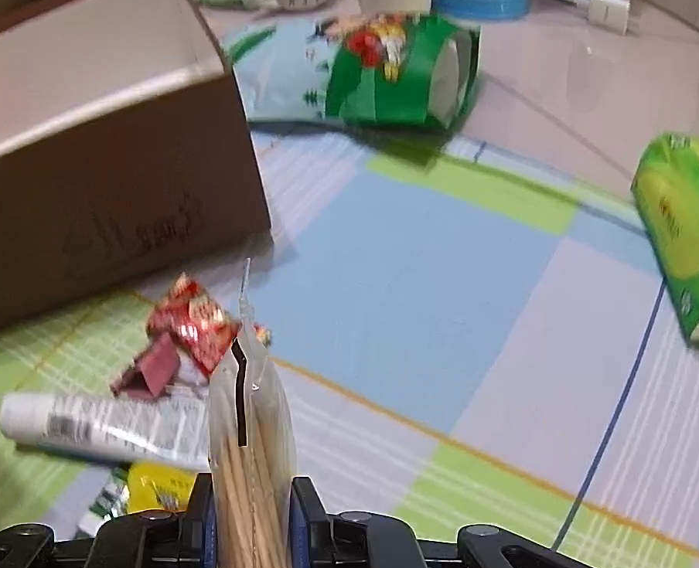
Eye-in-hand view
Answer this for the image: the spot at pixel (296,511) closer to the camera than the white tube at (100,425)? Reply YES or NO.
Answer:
YES.
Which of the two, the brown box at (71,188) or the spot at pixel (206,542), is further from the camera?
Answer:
The brown box at (71,188).
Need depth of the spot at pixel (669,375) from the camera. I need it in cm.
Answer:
Around 29.4 centimeters.
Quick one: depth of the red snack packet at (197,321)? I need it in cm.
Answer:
Around 30.8 centimeters.
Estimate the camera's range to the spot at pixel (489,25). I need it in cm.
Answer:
Around 58.8 centimeters.
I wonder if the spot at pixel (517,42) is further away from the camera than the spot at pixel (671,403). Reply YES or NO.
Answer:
YES.
